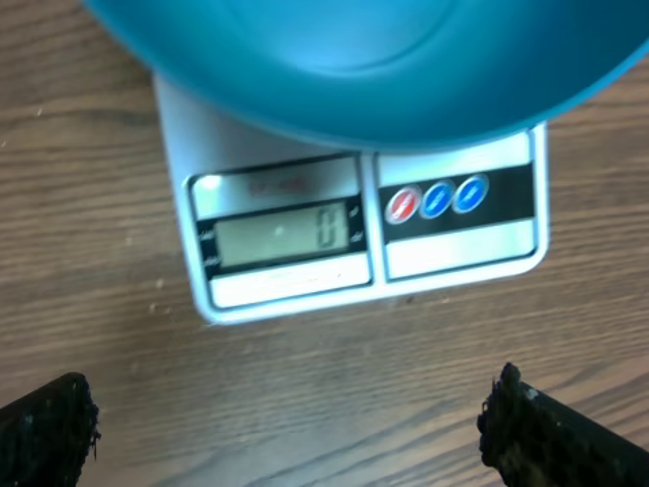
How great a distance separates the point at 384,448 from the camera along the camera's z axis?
208mm

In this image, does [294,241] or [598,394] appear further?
[598,394]

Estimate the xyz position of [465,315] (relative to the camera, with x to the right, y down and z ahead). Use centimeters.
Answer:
(6.6, 3.4, 20.9)

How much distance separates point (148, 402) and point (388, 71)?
0.17 m

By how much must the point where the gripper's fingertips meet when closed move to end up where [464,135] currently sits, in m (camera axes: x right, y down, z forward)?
(0.037, -0.058, 0.004)

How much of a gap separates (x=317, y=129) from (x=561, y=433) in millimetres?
75

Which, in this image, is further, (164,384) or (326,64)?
(164,384)

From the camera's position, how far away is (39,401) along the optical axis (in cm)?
7.5

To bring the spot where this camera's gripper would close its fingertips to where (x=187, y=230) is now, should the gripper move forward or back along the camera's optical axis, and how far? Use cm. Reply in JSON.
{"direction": "forward", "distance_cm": 7.6}

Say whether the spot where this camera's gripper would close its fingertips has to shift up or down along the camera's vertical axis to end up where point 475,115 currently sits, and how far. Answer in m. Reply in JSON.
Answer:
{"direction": "up", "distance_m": 0.068}

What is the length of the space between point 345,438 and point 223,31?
18.0 cm

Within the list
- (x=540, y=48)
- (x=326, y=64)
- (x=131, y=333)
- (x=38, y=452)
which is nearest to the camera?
(x=38, y=452)

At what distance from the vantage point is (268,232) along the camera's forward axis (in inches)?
6.93

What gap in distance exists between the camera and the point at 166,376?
0.19m

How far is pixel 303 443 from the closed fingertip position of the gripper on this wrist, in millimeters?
122

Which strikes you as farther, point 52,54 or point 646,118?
point 646,118

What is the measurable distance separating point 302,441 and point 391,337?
63 mm

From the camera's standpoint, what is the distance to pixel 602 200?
21.5 centimetres

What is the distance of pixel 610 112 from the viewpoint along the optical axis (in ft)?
0.70

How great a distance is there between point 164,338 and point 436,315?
12.4cm

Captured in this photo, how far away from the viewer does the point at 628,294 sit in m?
0.22

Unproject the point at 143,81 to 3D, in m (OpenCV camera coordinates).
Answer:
(-0.077, -0.069, 0.183)

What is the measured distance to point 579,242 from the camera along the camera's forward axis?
0.21 m

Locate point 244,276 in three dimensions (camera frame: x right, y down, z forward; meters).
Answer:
(-0.033, 0.013, 0.178)

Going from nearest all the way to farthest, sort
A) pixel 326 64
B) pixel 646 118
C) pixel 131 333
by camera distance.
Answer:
pixel 326 64
pixel 131 333
pixel 646 118

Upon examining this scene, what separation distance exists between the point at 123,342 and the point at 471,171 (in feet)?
0.54

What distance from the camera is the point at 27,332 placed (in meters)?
0.18
